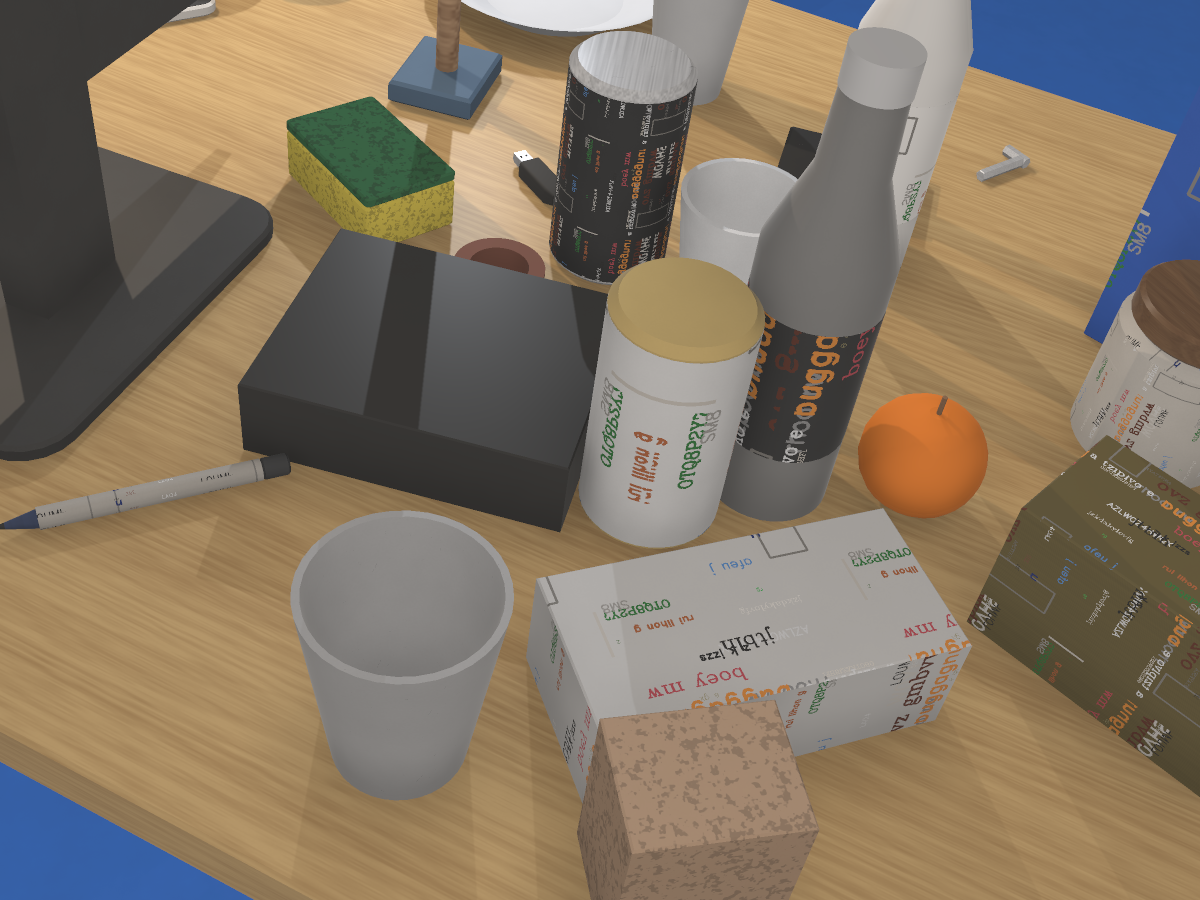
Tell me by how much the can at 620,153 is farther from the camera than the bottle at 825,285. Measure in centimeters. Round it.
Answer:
~15 cm
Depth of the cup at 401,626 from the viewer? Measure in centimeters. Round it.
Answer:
~55 cm
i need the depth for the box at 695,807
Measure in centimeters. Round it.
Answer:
~46 cm
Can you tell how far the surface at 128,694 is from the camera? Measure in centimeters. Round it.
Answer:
~56 cm
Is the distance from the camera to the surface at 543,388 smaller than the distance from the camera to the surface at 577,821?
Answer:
no
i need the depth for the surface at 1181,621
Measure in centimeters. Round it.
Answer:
~55 cm
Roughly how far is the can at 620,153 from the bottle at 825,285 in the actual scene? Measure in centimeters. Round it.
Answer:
~19 cm
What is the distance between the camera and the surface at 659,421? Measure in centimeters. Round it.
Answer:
~58 cm
